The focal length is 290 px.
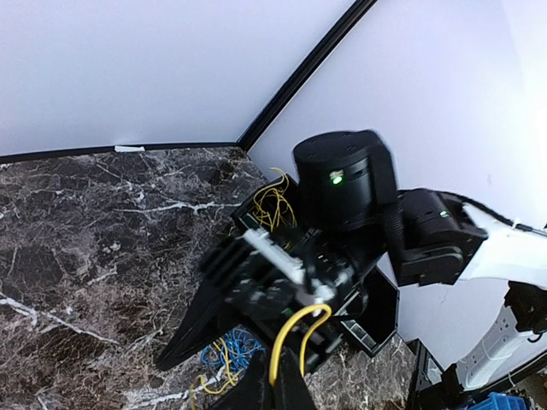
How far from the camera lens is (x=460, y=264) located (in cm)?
19.2

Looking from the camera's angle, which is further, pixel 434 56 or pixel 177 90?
pixel 434 56

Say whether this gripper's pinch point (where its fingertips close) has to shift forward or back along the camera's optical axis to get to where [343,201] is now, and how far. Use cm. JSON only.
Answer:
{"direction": "forward", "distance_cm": 10.4}

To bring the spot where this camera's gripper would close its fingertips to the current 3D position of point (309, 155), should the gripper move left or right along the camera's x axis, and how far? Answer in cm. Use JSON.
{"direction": "right", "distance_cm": 2.8}

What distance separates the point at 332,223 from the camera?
0.679 ft

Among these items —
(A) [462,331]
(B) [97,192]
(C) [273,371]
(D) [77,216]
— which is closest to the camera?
(C) [273,371]

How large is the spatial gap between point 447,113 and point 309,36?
0.364 m

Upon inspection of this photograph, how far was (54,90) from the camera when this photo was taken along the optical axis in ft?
0.997

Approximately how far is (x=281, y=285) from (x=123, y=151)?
0.460 m

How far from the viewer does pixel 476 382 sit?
0.345m

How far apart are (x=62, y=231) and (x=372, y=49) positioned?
719 mm

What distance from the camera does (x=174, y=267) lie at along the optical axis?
0.377 meters

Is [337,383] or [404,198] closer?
[404,198]

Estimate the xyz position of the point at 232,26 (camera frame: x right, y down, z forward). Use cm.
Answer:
(-5.8, -31.1, 44.3)

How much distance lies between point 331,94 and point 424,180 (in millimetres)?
308

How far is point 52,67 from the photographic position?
0.904 ft

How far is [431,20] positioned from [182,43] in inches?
22.11

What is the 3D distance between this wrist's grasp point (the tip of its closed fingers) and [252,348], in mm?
301

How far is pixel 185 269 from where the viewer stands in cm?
38.7

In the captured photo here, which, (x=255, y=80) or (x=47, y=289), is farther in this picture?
(x=255, y=80)

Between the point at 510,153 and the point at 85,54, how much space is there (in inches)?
31.82

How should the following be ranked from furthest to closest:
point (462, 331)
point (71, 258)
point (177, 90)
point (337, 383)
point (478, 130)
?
point (462, 331), point (478, 130), point (177, 90), point (337, 383), point (71, 258)

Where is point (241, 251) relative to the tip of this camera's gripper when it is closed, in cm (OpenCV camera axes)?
(-1.3, -3.5, 2.9)

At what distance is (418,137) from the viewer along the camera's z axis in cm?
59.8

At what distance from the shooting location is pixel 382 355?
52.1 centimetres

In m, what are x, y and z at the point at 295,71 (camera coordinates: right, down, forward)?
(0.074, -0.345, 0.695)

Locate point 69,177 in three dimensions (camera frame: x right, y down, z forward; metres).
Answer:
(-0.278, -0.041, 0.350)
